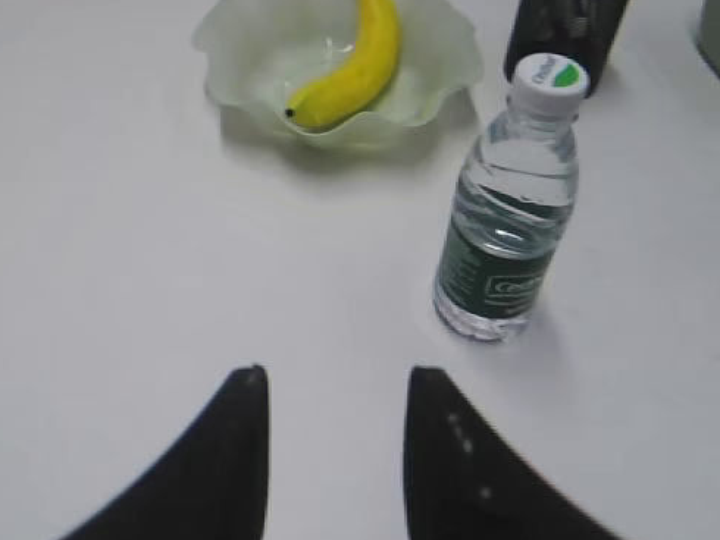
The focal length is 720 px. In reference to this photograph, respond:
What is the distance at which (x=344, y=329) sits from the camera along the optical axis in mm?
432

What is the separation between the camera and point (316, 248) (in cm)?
47.0

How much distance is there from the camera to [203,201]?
0.489 m

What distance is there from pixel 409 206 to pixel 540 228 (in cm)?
15.3

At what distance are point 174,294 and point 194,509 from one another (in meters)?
0.373

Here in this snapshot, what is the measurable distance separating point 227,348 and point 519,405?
0.546 feet

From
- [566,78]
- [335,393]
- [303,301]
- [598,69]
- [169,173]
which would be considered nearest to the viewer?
[566,78]

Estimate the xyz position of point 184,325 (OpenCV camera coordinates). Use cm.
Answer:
(-10.4, 3.2, 42.4)

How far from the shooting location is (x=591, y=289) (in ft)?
1.532

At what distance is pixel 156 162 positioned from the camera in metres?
0.510

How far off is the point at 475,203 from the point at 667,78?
355mm

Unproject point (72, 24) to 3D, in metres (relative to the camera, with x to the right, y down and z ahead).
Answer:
(-0.252, -0.216, 0.613)

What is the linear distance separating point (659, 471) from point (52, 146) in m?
0.441

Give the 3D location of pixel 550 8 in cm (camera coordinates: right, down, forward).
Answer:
(14.2, -19.6, 54.0)

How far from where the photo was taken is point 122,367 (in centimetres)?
40.3

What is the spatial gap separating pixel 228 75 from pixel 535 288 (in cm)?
28.1

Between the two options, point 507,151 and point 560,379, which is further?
point 560,379

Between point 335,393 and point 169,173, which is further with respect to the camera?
point 169,173

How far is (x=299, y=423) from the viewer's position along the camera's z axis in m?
0.391

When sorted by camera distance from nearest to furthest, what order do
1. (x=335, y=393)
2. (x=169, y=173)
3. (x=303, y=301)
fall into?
1. (x=335, y=393)
2. (x=303, y=301)
3. (x=169, y=173)

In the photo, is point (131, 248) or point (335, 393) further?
point (131, 248)

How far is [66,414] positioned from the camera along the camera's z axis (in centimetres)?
38.3

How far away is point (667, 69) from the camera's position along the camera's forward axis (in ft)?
2.070
